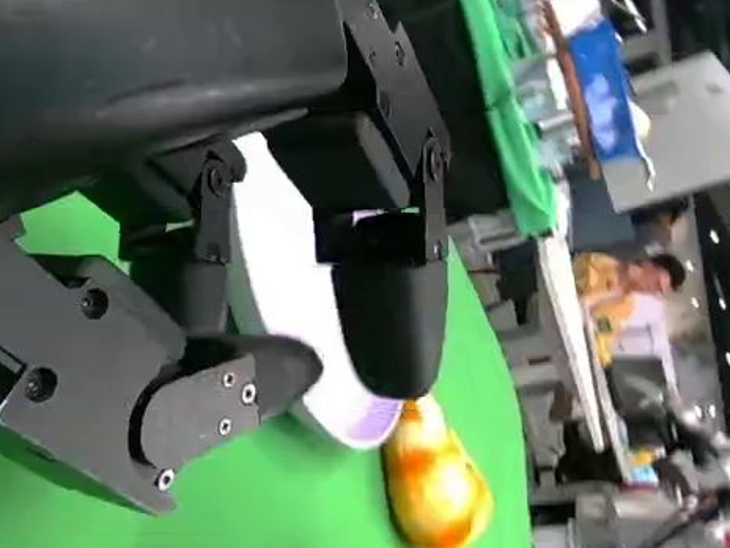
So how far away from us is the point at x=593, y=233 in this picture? The depth is 1.89m.
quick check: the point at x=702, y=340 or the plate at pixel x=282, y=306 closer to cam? The plate at pixel x=282, y=306 is the nearer one.
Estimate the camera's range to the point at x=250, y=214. It's roughly 0.30m from the lens.
